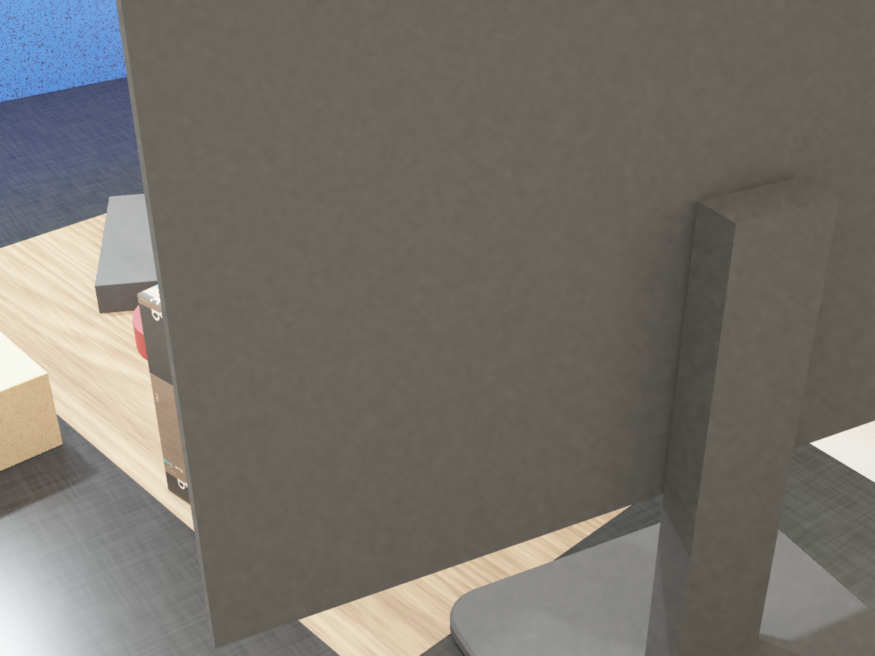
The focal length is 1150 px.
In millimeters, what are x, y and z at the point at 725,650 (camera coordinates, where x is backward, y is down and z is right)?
(-611, 171, 153)

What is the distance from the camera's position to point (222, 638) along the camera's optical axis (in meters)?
0.482

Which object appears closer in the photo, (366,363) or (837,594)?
(366,363)

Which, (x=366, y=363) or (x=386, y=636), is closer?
(x=366, y=363)

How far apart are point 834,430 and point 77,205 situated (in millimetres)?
818

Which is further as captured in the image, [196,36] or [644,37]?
[644,37]

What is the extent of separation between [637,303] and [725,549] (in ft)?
0.486

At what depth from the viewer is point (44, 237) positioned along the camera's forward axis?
3.614 feet

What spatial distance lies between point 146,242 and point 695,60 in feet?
2.230

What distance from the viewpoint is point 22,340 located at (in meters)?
0.937

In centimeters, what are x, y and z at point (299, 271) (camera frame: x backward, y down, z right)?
(-41.8, -2.0, -5.0)

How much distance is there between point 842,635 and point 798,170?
0.280m

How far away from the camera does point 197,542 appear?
0.460 m

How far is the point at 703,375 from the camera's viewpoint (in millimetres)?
514

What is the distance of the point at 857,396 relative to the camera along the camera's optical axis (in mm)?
605

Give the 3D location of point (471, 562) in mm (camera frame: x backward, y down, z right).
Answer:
(-706, 144, 21)

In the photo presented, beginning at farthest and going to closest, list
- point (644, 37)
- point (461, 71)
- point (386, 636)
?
1. point (386, 636)
2. point (644, 37)
3. point (461, 71)

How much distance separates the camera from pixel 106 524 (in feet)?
2.427

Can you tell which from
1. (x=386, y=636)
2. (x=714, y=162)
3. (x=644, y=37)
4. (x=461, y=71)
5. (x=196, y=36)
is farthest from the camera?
(x=386, y=636)

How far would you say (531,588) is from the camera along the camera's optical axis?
672 mm

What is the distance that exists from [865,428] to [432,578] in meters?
1.486

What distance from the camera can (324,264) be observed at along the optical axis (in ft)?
1.381

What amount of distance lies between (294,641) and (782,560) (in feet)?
0.959
